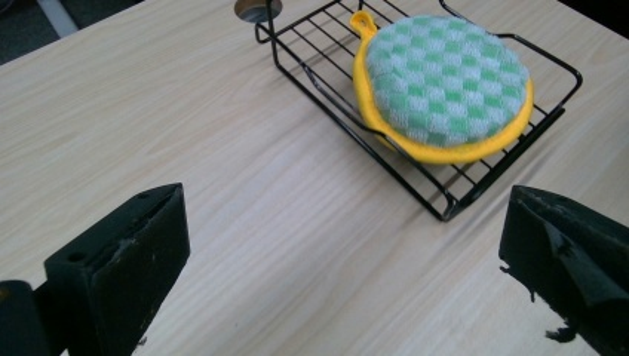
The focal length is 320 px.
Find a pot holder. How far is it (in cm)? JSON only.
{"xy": [445, 82], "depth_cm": 20.5}
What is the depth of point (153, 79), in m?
0.288
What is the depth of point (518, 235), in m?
0.083
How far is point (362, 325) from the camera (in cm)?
19.9
